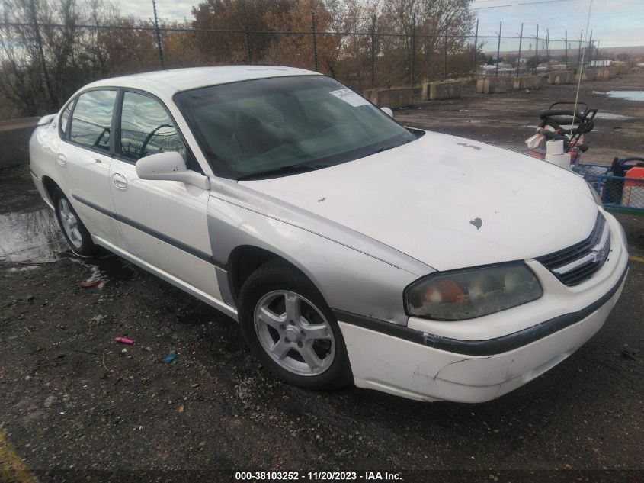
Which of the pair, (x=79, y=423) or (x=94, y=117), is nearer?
(x=79, y=423)

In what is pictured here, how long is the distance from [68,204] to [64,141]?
566 mm

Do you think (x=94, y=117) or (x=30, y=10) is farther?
(x=30, y=10)

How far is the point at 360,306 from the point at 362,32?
1746cm

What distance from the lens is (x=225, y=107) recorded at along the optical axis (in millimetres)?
3086

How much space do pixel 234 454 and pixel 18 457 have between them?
3.25ft

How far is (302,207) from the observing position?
7.70 ft

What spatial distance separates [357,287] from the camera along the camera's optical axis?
2.07 meters

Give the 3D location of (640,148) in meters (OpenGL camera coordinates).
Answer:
(5.18, 1.51, -8.09)

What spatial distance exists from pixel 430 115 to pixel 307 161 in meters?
11.7

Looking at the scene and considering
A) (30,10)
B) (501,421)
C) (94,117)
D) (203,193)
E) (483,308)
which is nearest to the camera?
(483,308)

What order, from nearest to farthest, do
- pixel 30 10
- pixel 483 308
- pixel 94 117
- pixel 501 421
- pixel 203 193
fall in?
pixel 483 308 → pixel 501 421 → pixel 203 193 → pixel 94 117 → pixel 30 10

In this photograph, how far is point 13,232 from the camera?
545 cm

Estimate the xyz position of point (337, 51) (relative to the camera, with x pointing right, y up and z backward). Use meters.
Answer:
(0.57, 7.15, -18.73)

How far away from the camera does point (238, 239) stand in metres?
2.54

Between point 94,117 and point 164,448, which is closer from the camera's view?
point 164,448

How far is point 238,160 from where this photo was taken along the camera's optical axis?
282 cm

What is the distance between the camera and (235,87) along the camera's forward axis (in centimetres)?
328

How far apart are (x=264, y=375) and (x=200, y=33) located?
967 inches

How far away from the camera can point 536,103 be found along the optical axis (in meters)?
16.5

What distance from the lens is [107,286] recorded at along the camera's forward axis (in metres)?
4.01

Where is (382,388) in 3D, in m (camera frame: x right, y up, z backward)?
(0.27, -0.64, -2.18)

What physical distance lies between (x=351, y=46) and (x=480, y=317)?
58.4 ft
